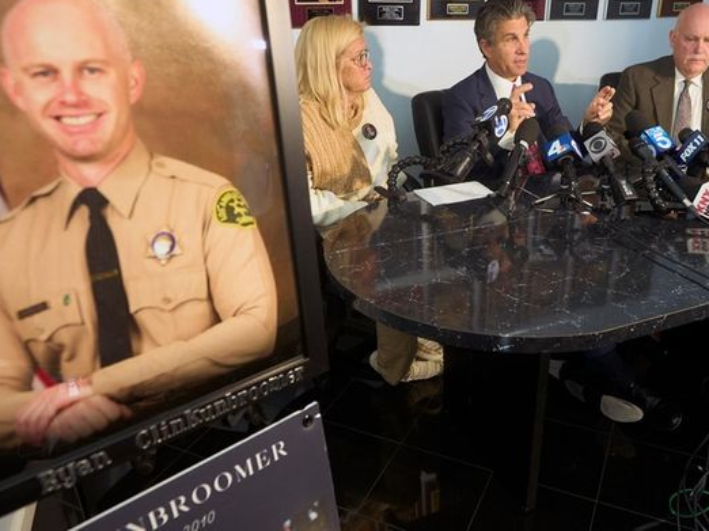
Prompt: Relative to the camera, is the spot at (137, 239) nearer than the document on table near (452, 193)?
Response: yes

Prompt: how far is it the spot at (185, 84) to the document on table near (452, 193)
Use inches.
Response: Just about 51.0 inches.

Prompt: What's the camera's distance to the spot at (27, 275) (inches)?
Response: 41.4 inches, roughly.

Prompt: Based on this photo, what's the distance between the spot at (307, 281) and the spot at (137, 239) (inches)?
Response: My estimate is 11.7 inches.

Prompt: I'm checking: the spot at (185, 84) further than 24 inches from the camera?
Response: yes

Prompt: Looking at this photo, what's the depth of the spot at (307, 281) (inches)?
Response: Roughly 50.2 inches.

